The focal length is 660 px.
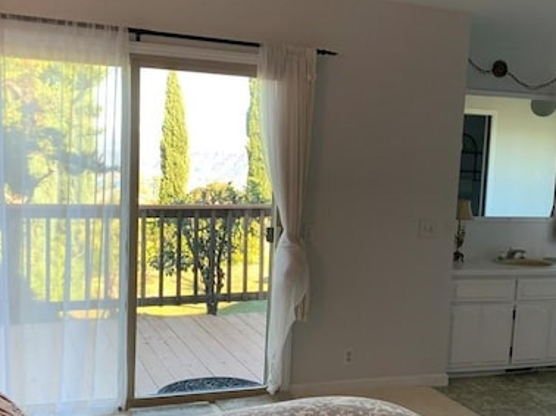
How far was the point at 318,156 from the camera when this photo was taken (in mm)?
4168

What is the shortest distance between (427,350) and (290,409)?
2.57 m

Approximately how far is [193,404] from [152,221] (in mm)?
1184

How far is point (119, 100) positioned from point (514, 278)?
3.05m

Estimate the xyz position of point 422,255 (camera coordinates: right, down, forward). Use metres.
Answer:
(0.99, 0.32, 4.49)

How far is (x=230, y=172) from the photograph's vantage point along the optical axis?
4.14 metres

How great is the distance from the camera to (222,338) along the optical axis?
4495mm

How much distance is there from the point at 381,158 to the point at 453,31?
98 centimetres

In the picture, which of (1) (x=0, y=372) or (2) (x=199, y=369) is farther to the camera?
(2) (x=199, y=369)

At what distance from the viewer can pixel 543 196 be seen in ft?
17.9

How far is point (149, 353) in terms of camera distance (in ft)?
14.4

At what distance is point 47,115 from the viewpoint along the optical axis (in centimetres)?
352

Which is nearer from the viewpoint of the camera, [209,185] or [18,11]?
[18,11]

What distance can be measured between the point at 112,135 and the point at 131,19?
66 cm

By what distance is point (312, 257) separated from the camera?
4.19 meters

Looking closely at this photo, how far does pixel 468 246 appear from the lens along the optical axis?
209 inches

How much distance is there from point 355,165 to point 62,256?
74.3 inches

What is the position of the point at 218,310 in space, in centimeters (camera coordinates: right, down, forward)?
(-40, 70, 443)

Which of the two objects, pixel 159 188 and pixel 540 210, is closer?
pixel 159 188

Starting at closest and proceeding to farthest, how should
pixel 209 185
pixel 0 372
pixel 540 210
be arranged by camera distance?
pixel 0 372 → pixel 209 185 → pixel 540 210

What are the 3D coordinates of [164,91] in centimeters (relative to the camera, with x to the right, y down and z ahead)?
(-67, -68, 390)

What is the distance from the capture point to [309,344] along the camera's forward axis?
13.9 ft

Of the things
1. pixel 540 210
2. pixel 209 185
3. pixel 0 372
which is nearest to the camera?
pixel 0 372
